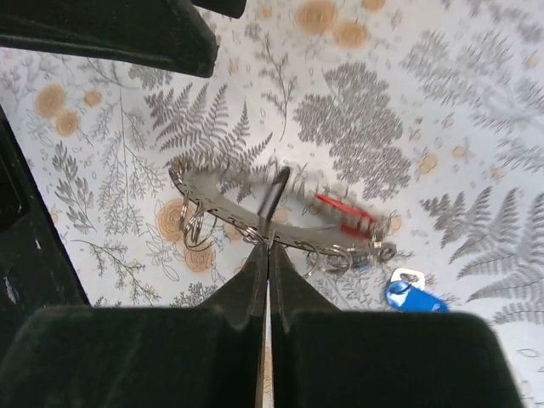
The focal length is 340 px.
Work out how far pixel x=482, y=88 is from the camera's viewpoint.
Pixel x=482, y=88 is at a depth of 0.278 metres.

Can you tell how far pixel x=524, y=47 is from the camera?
The estimated depth of pixel x=524, y=47 from the camera is 0.277 metres.

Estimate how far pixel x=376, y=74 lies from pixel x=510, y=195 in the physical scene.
Going straight from pixel x=510, y=195 to pixel x=376, y=74 covers 0.150 metres.

